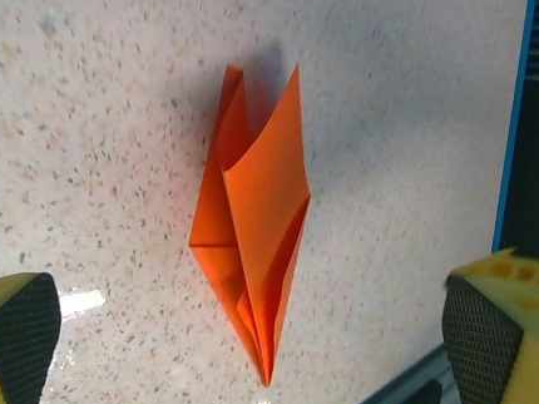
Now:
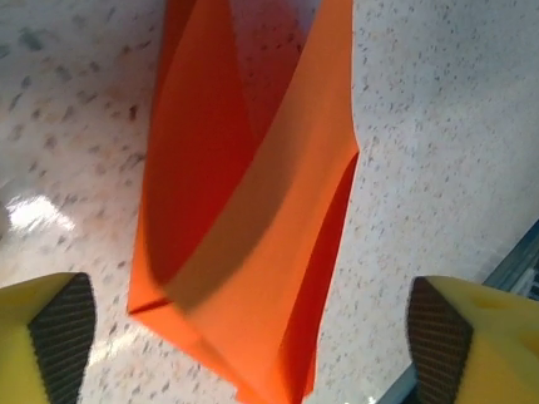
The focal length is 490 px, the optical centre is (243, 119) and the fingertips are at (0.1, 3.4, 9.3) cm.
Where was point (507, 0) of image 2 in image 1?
[408, 121]
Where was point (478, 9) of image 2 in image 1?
[386, 124]
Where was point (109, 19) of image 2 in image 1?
[200, 99]
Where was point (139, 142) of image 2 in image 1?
[204, 155]
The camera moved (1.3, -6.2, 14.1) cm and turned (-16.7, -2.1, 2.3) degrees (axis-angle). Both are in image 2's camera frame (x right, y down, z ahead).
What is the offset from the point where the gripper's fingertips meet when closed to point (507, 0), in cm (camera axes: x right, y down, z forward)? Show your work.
Same point in image 1: (408, 121)
Lens distortion: small
Corrected for the turn = (408, 121) rotated by (16.7, 2.1, -2.3) degrees = (433, -34)
Shift in x = 433 - 507 = -74 px
Pixels from centre = 433 - 243 = 190 px
Depth = (focal length * move right - pixels from centre * move ahead) / shift = (490 * 1.3 - 190 * 14.1) / (-74) = (637 - 2679) / (-74) = -2042 / (-74) = 27.6 cm
Right of the camera ≈ 15.0 cm
Down from the camera ≈ -6.8 cm
Offset = (right, down, depth) - fingertips = (15.0, -6.8, 27.6) - (0.1, 3.4, 9.3) = (14.9, -10.2, 18.3) cm
Between the fingers? no
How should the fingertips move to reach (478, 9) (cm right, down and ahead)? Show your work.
Same point in image 1: (386, 124)
Lens distortion: small
Corrected for the turn = (386, 124) rotated by (16.7, 2.1, -2.3) degrees = (410, -30)
Shift in x = 410 - 478 = -68 px
Pixels from centre = 410 - 243 = 167 px
Depth = (focal length * move right - pixels from centre * move ahead) / shift = (490 * 1.3 - 167 * 14.1) / (-68) = (637 - 2354.7) / (-68) = -1717.7 / (-68) = 25.3 cm
Right of the camera ≈ 12.3 cm
Down from the camera ≈ -5.7 cm
Offset = (right, down, depth) - fingertips = (12.3, -5.7, 25.3) - (0.1, 3.4, 9.3) = (12.2, -9.1, 16.0) cm
Between the fingers? no
